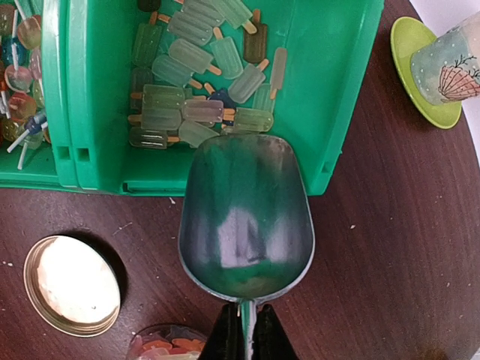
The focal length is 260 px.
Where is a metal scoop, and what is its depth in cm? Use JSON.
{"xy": [247, 239], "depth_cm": 9.8}
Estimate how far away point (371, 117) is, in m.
0.227
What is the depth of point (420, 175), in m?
0.244
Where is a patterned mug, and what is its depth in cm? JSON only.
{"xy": [445, 67], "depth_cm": 19.1}
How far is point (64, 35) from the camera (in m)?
0.065
